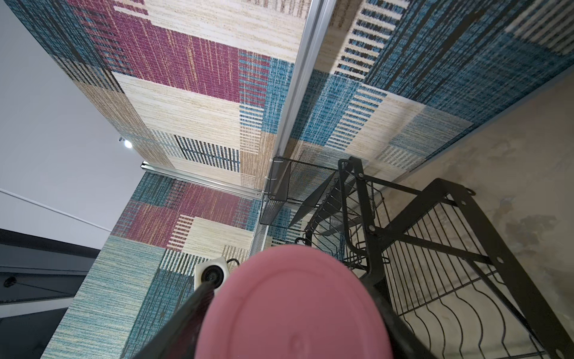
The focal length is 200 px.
In this image, the depth of point (442, 302) is roughly 37.2 cm.
Of point (389, 16) and point (156, 309), the one sitting further away is point (156, 309).
Between point (156, 309) and point (442, 302), the distance is 85.3 cm.
Relative to the camera, point (501, 39) sits at a depth of 30.4 cm.
Between point (305, 65) and point (312, 182), the nearer to the camera turns out to be point (305, 65).
The camera is separated from point (175, 126) by 62.0 cm.
distance from point (389, 16) to point (501, 39) is roughly 17.1 cm
